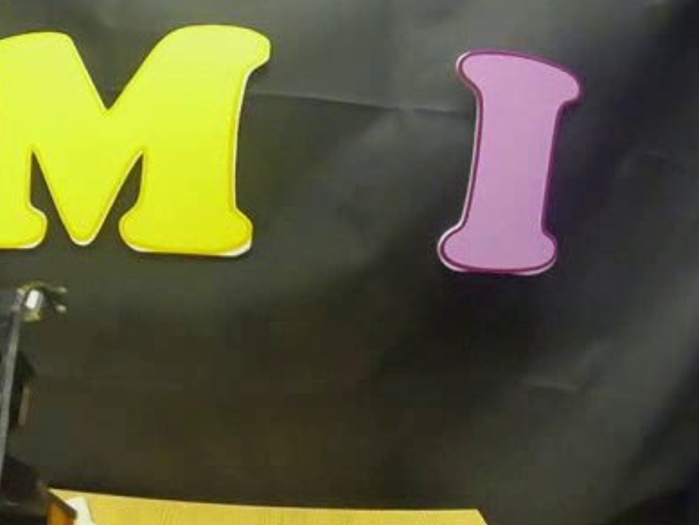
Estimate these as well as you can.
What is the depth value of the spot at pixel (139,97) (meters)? 0.669 m
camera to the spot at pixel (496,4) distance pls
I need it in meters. 0.719 m
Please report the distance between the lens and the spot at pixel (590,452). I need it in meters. 0.792 m
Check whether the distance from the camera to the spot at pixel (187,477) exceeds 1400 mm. no
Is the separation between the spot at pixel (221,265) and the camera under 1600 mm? yes
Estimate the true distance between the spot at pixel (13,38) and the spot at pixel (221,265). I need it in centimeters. 45.7 cm
